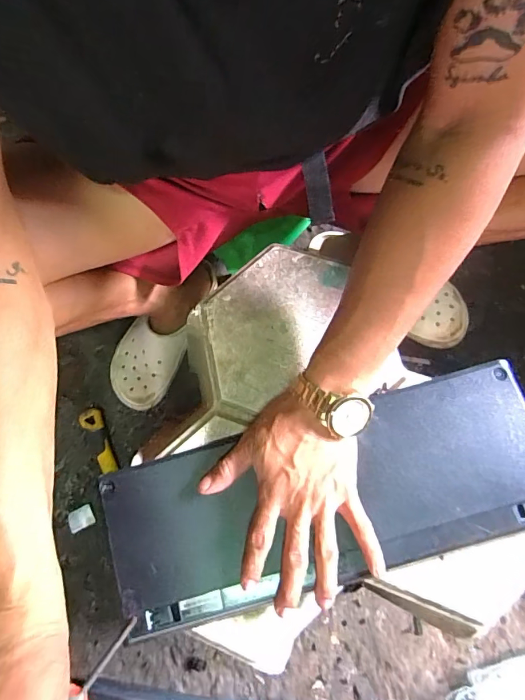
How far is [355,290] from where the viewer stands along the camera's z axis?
357 millimetres

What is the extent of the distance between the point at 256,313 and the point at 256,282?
36 millimetres

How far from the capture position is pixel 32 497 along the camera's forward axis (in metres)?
0.257

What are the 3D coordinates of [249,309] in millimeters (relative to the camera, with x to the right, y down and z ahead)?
(-17, -48, 459)

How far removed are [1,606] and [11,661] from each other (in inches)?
1.01

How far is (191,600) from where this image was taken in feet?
1.300

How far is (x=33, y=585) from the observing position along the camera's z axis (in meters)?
0.241

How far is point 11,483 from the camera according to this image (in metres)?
0.248

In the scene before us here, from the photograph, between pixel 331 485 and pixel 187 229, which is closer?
pixel 331 485

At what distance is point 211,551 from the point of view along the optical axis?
1.336 feet

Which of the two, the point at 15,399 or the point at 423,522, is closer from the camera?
the point at 15,399

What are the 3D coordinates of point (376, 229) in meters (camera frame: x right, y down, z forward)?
(0.091, -0.100, 0.339)

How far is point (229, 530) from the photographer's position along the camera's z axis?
16.17 inches

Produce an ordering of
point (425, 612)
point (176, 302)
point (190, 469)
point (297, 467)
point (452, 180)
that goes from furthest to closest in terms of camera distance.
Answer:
point (176, 302) > point (425, 612) > point (190, 469) > point (297, 467) > point (452, 180)

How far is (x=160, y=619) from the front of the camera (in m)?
0.393

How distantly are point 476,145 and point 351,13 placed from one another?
0.118 m

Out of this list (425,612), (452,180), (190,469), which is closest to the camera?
(452,180)

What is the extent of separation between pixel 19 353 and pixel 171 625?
0.918 ft

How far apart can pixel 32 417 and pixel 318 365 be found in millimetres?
230

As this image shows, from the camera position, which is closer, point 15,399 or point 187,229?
point 15,399

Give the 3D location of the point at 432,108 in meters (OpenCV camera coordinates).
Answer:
(0.119, -0.171, 0.287)

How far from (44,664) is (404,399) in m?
0.347

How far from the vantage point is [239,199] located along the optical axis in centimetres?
46.9
